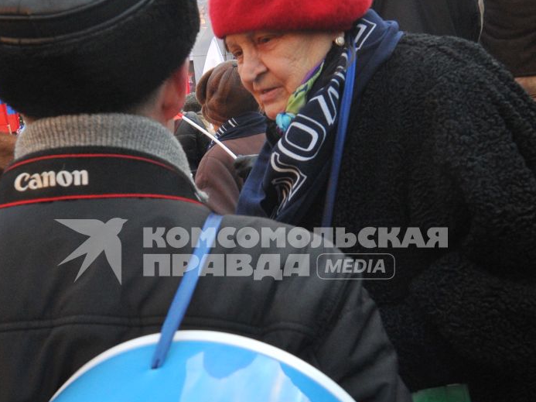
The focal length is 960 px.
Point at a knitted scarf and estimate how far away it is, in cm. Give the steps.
Location: (314, 129)
Edge pixels: (261, 215), (379, 16)
Span in pixels = sqrt((379 - 261)**2 + (215 - 16)**2) = 231 px
Actual span ~ 37.5 cm
Distance from the camera = focal length * actual span / span in pixels = 960 * 37.5 / 231 = 155.8 cm
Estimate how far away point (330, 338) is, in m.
1.098
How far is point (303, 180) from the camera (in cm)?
154.5
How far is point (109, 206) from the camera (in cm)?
113.5
